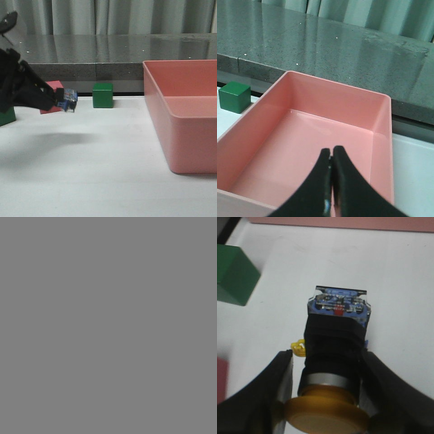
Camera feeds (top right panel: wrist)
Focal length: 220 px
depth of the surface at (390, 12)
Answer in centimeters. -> About 101.2 cm
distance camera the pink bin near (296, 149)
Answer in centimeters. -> About 44.5 cm
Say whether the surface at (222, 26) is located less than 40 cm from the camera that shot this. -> Nope
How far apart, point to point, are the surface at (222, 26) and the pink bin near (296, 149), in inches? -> About 18.9 in
